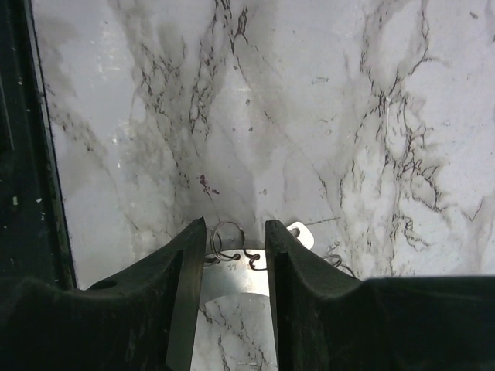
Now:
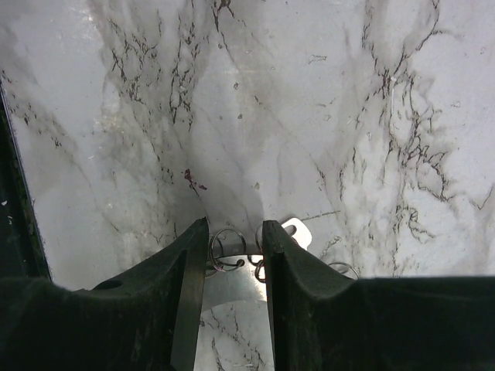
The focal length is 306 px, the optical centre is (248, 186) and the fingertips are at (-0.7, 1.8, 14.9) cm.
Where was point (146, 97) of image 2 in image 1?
[169, 110]
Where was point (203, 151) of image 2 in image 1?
[217, 158]
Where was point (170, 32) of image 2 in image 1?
[192, 54]
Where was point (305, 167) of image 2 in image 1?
[308, 176]
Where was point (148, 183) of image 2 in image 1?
[166, 186]
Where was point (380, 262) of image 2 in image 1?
[378, 267]
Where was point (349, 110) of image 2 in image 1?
[348, 125]
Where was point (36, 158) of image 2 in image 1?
[70, 161]
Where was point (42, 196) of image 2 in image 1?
[72, 195]
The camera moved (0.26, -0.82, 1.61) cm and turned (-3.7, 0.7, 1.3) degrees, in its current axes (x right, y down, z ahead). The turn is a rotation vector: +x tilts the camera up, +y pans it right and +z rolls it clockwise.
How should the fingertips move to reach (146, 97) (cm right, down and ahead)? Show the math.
Match in image 1: (169, 110)
Lens distortion: small
Without the rotation = (169, 110) rotated by (3.7, -0.7, -1.3) degrees = (162, 90)
Parallax in x = 162 - 146 = 16 px
Pixels from centre = 162 - 248 = -86 px
Depth = (focal length · move right - pixels from centre · move ahead) / parallax = (306 · 0.26 - (-86) · 1.61) / 16 = (79.56 - (-138.46)) / 16 = 218.02 / 16 = 13.6 cm
Right of the camera = (x - centre x) · depth / focal length = (146 - 248) · 13.6 / 306 = -4.5 cm
Down from the camera = (y - centre y) · depth / focal length = (97 - 186) · 13.6 / 306 = -4.0 cm
From the fingertips = (right, down, depth) - fingertips = (-4.5, -4.0, 13.6) - (-0.7, 1.8, 14.9) = (-3.8, -5.8, -1.3) cm
If I closed now, would that point be between the fingertips? no
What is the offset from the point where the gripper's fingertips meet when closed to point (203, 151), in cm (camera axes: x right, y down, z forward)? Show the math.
Match in image 1: (217, 158)
Lens distortion: small
Without the rotation = (217, 158) rotated by (3.7, -0.7, -1.3) degrees = (212, 139)
Parallax in y = 139 - 151 = -12 px
Pixels from centre = 139 - 186 = -47 px
Depth = (focal length · move down - pixels from centre · move ahead) / parallax = (306 · (-0.82) - (-47) · 1.61) / (-12) = (-250.92 - (-75.67)) / (-12) = -175.25 / (-12) = 14.6 cm
Right of the camera = (x - centre x) · depth / focal length = (203 - 248) · 14.6 / 306 = -2.1 cm
Down from the camera = (y - centre y) · depth / focal length = (151 - 186) · 14.6 / 306 = -1.7 cm
From the fingertips = (right, down, depth) - fingertips = (-2.1, -1.7, 14.6) - (-0.7, 1.8, 14.9) = (-1.4, -3.5, -0.3) cm
If I closed now, would that point be between the fingertips? no
